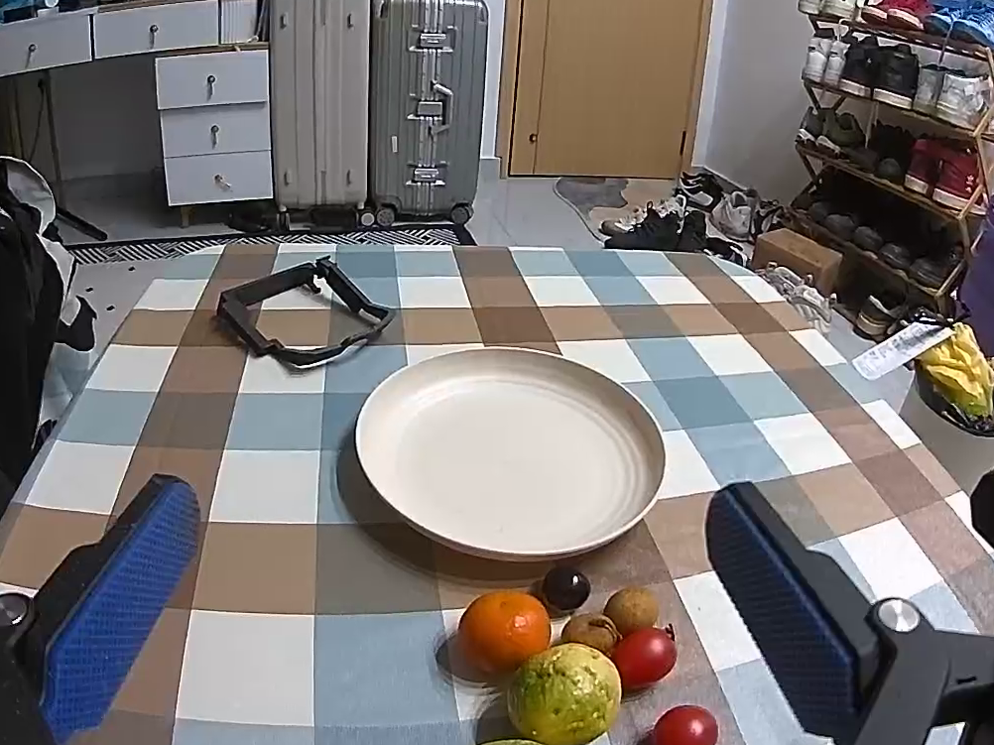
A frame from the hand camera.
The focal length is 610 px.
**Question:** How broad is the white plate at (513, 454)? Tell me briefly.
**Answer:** About 0.195 m across.

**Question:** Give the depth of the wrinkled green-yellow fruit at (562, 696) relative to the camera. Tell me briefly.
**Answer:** I'd say 0.201 m.

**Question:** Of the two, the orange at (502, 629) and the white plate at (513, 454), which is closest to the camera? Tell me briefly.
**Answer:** The nearer one is the orange.

